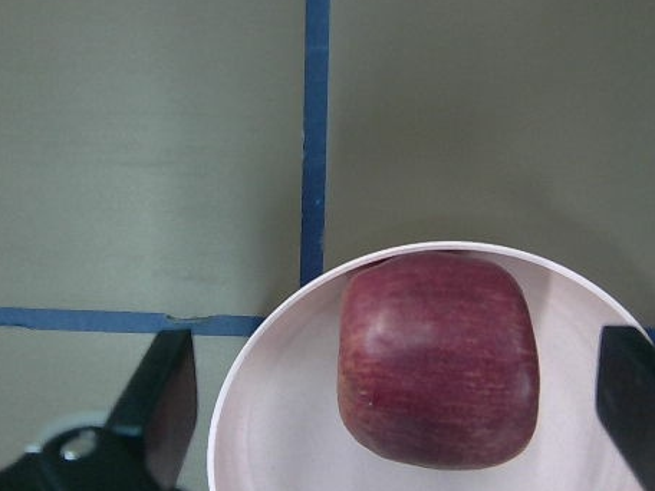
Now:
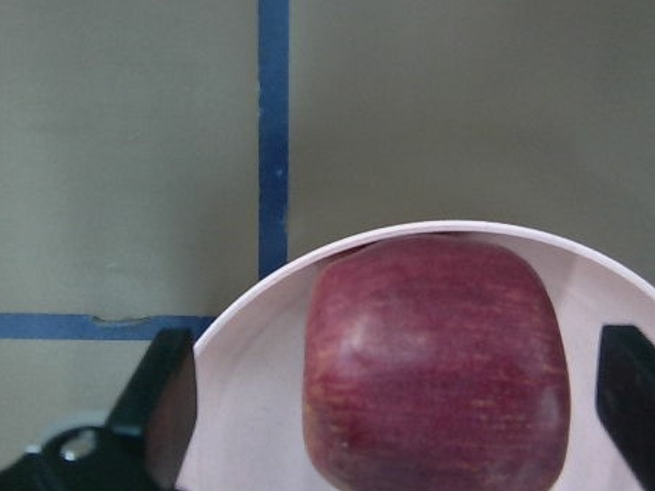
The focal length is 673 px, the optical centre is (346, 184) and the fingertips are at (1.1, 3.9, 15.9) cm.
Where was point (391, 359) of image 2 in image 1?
[405, 341]
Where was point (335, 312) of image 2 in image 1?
[363, 307]
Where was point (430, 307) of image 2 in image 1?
[434, 304]
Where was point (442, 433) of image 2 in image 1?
[442, 396]
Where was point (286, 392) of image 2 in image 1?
[320, 379]
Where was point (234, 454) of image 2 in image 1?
[276, 430]
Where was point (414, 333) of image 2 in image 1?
[422, 322]
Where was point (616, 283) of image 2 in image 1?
[584, 295]
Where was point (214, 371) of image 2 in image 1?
[264, 360]
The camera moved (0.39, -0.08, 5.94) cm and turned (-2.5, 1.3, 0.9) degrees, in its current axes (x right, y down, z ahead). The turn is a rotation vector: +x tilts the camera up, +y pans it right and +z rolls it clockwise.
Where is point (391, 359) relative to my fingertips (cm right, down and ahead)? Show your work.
Same point in image 1: (405, 341)
Lens distortion: small
Without the rotation = (405, 341) rotated by (2.5, -1.3, -0.9) degrees = (391, 309)
Shift in y = 309 - 359 = -50 px
Pixels from centre = 309 - 184 = 125 px
Depth = (focal length × move down - pixels from centre × move ahead) / shift = (673 × (-0.08) - 125 × 5.94) / (-50) = (-53.84 - 742.5) / (-50) = -796.34 / (-50) = 15.9 cm
Right of the camera = (x - centre x) × depth / focal length = (391 - 346) × 15.9 / 673 = 1.1 cm
Down from the camera = (y - centre y) × depth / focal length = (359 - 184) × 15.9 / 673 = 4.1 cm
Offset = (right, down, depth) - fingertips = (1.1, 4.1, 15.9) - (1.1, 3.9, 15.9) = (0.0, 0.2, 0.0) cm
Between the fingers? yes
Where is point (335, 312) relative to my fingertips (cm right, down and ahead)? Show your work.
Same point in image 1: (363, 307)
Lens distortion: small
Without the rotation = (363, 307) rotated by (2.5, -1.3, -0.9) degrees = (349, 277)
Shift in y = 277 - 312 = -35 px
Pixels from centre = 277 - 184 = 93 px
Depth = (focal length × move down - pixels from centre × move ahead) / shift = (673 × (-0.08) - 93 × 5.94) / (-35) = (-53.84 - 552.42) / (-35) = -606.26 / (-35) = 17.3 cm
Right of the camera = (x - centre x) × depth / focal length = (335 - 346) × 17.3 / 673 = -0.3 cm
Down from the camera = (y - centre y) × depth / focal length = (312 - 184) × 17.3 / 673 = 3.3 cm
Offset = (right, down, depth) - fingertips = (-0.3, 3.3, 17.3) - (1.1, 3.9, 15.9) = (-1.4, -0.6, 1.4) cm
Between the fingers? maybe
